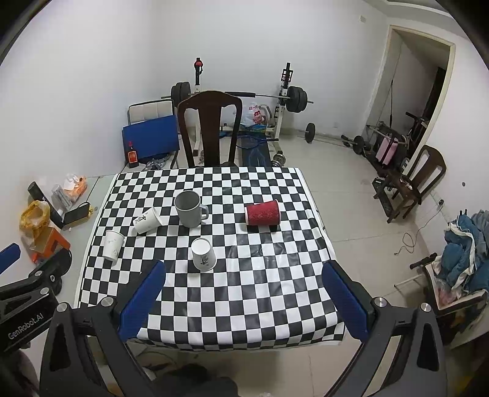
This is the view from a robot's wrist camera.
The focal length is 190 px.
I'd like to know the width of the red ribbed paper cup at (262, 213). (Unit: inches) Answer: 3.0 inches
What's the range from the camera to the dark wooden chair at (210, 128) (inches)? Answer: 45.3 inches
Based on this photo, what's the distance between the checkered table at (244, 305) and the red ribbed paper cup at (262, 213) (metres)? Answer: 0.286 metres
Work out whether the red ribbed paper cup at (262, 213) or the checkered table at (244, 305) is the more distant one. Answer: the red ribbed paper cup
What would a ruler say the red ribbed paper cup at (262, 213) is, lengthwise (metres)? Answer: 0.110 metres
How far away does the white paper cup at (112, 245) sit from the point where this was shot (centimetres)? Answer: 48.1 centimetres
